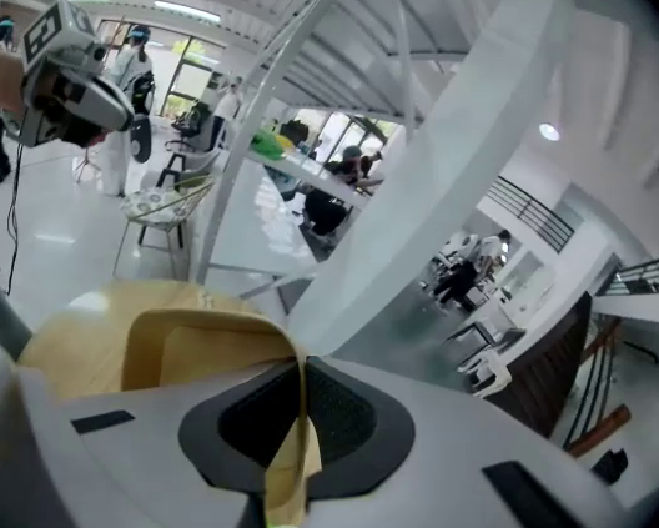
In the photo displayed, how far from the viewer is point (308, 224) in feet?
7.070

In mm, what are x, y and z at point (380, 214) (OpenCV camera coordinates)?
(168, -164, 605)

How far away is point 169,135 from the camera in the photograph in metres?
2.299

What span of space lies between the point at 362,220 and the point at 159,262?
4.371 feet

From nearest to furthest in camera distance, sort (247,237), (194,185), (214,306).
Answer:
1. (214,306)
2. (247,237)
3. (194,185)

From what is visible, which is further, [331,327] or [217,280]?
[217,280]

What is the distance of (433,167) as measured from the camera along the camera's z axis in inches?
18.83

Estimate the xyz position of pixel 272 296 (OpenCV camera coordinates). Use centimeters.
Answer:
(-39.8, 23.1, 127.2)

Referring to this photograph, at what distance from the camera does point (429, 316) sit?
2.398 meters

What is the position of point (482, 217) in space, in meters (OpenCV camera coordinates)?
(4.264, -1.260, 4.457)

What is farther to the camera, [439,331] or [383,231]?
[439,331]

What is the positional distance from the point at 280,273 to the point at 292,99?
1417mm

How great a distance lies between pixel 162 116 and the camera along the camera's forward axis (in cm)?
209.6

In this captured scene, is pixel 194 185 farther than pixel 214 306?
Yes

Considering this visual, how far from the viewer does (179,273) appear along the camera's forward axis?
1.039m

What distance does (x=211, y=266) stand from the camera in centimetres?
59.9

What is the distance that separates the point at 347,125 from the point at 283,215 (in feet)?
14.667

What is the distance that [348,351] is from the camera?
1178mm

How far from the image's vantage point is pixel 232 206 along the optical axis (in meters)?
0.963

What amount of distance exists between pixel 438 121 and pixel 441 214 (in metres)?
0.300

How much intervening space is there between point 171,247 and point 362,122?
515.6 cm

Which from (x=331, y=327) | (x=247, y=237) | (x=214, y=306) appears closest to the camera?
(x=214, y=306)

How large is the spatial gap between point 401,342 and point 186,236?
204.7cm
